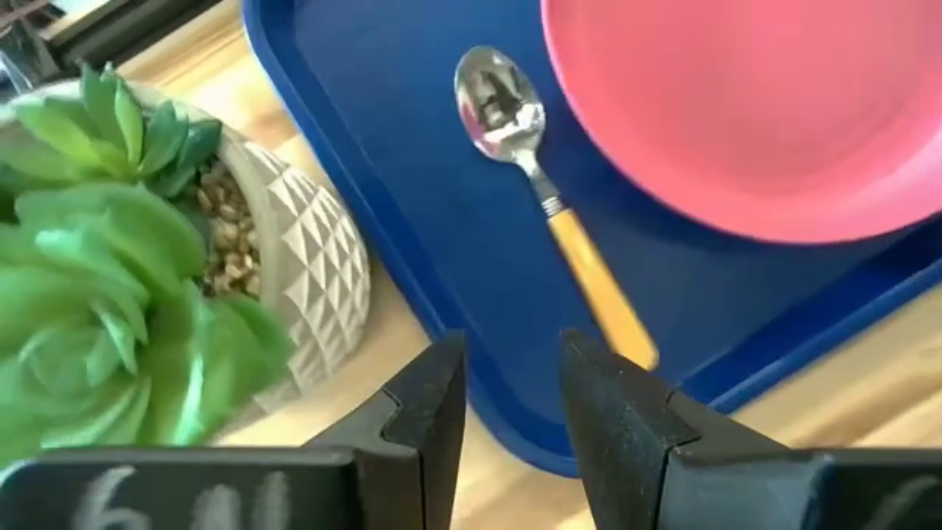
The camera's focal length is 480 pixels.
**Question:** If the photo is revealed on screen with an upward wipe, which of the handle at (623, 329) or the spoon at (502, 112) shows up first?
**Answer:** the handle

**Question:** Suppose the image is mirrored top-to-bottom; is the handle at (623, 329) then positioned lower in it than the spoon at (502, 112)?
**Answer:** no

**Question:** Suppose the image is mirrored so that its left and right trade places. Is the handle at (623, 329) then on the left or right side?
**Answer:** left

